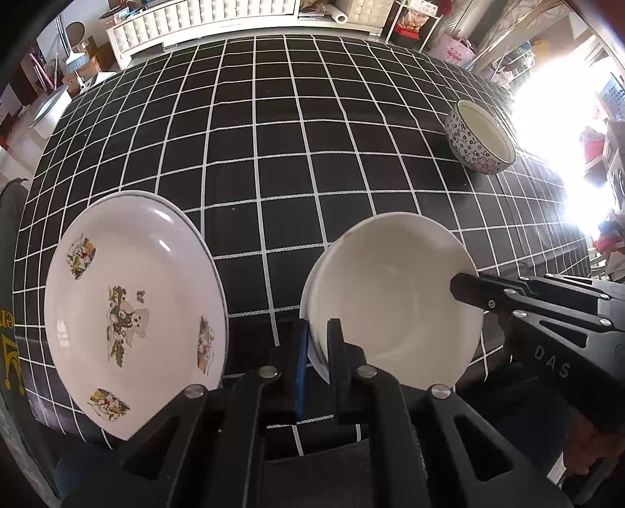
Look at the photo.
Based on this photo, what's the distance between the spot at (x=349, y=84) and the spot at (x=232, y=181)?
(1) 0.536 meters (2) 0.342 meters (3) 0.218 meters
3

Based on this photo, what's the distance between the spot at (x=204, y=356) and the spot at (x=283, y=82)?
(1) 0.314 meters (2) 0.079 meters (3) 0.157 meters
1

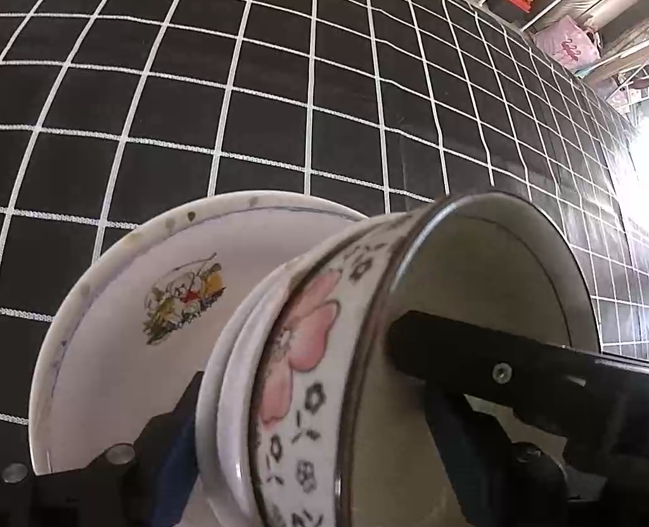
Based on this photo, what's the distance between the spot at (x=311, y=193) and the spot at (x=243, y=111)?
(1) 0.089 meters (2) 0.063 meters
2

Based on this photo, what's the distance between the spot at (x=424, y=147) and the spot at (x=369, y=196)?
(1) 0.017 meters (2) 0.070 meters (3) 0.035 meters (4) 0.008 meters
2

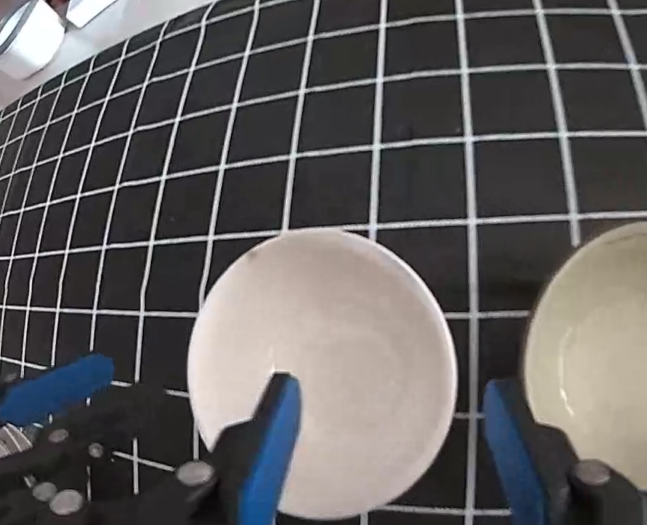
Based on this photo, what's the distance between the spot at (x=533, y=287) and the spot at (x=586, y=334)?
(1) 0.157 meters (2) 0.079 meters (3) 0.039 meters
3

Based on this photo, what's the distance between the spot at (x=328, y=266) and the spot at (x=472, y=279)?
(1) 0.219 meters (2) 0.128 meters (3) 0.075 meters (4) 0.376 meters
3

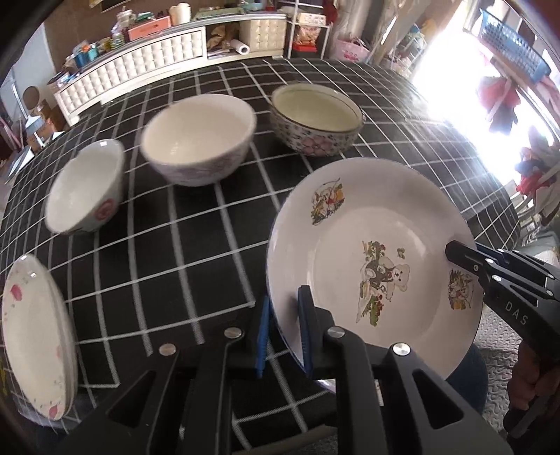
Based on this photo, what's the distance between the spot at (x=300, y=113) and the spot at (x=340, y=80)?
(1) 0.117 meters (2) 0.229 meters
2

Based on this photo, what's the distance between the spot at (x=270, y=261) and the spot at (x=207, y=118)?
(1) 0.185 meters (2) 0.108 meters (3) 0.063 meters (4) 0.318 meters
1

